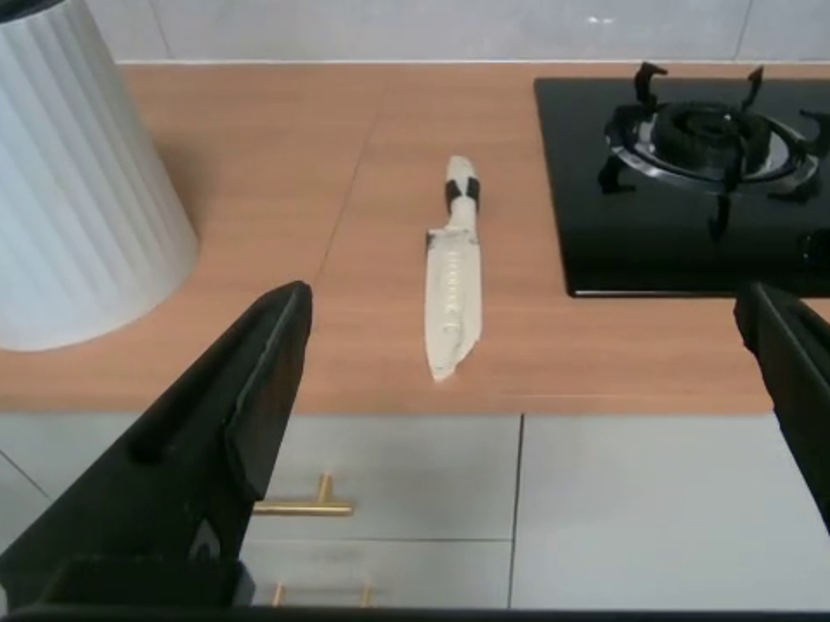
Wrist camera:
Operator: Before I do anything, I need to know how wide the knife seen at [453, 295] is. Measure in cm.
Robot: 4.1 cm
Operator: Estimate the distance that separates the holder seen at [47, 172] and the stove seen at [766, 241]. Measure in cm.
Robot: 52.3 cm
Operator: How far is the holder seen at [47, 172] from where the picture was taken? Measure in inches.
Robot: 13.1 in
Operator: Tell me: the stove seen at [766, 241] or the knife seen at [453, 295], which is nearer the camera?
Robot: The knife
